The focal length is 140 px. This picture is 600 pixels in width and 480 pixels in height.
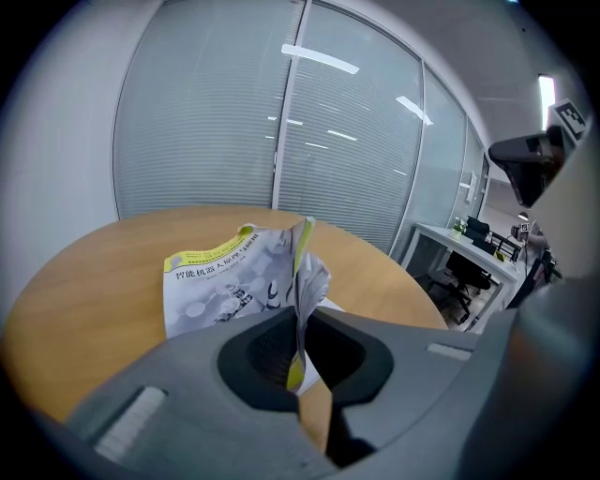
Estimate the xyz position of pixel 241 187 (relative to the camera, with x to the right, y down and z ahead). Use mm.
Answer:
(-313, -285, 729)

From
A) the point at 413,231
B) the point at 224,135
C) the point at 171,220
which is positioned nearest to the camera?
the point at 171,220

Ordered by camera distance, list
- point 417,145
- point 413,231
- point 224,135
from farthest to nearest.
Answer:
point 413,231 > point 417,145 > point 224,135

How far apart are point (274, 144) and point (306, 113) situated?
0.844 feet

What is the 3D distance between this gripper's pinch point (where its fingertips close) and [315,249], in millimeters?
255

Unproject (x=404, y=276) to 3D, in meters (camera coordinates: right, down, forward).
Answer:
(0.260, 0.092, 0.291)

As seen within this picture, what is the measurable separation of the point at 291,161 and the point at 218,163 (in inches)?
15.49

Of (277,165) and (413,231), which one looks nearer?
(277,165)

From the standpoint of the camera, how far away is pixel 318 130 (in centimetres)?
68.9

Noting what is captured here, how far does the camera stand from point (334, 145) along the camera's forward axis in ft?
2.44

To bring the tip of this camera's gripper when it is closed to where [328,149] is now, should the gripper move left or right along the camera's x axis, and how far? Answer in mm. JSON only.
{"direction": "right", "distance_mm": 174}

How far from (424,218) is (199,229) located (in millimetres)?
1813

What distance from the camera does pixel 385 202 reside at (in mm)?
992

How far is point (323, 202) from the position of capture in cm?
87.9

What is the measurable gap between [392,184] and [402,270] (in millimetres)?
929

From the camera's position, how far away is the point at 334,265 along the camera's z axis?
30.5 centimetres

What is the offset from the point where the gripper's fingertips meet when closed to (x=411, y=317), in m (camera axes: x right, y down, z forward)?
(0.180, 0.078, 0.070)

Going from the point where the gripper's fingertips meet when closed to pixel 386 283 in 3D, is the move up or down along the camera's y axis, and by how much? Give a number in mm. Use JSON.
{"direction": "down", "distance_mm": 42}

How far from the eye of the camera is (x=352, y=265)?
1.033 feet

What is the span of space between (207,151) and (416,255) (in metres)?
1.95

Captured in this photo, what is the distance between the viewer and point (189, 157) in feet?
1.93

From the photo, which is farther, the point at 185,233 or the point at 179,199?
the point at 179,199

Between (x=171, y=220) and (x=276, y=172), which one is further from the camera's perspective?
(x=276, y=172)

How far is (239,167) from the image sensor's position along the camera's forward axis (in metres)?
0.68

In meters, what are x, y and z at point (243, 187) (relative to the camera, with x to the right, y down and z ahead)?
(-0.303, -0.281, 0.733)

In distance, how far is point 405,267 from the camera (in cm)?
125.8

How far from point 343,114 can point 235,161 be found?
69.4 centimetres
